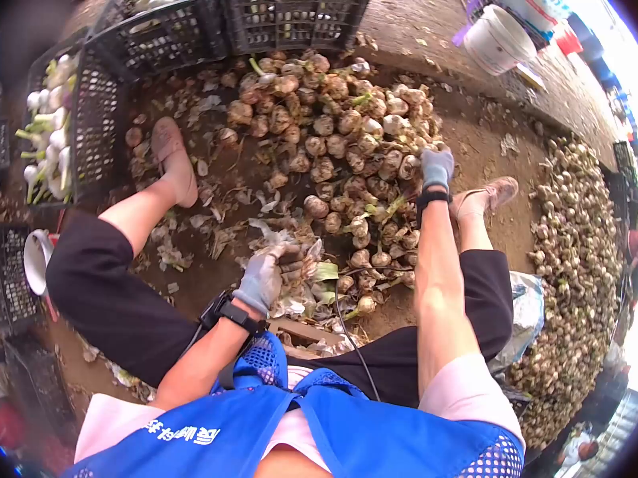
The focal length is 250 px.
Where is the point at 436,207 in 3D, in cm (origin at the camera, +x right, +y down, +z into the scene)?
(20.1, -5.2, 38.4)

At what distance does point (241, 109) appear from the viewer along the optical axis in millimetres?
488

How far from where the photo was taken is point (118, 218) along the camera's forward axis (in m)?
0.315

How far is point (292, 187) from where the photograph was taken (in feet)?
1.992

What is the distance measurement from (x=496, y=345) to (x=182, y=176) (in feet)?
2.301

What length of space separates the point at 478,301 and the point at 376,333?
0.363 meters

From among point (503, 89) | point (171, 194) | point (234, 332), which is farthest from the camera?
point (503, 89)

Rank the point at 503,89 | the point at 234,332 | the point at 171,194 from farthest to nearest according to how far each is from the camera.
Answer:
the point at 503,89, the point at 171,194, the point at 234,332

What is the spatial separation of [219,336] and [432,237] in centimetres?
35.8

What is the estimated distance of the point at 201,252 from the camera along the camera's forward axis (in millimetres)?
600

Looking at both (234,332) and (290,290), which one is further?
(290,290)

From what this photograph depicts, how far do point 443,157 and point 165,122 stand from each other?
25.41 inches

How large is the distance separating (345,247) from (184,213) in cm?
43.6

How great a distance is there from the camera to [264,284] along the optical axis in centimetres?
36.9

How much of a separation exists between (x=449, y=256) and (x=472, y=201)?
34.4 centimetres

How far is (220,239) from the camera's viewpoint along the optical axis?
59.4 centimetres

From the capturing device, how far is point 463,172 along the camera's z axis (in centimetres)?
66.7

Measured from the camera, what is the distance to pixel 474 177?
680 millimetres

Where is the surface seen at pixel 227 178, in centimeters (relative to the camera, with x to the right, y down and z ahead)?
(-22.8, -15.3, 57.7)

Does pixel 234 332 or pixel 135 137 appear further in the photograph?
pixel 135 137

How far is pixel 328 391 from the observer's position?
0.755 feet

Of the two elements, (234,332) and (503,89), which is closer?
(234,332)

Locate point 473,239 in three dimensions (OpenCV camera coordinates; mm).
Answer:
(369, 3, 508)
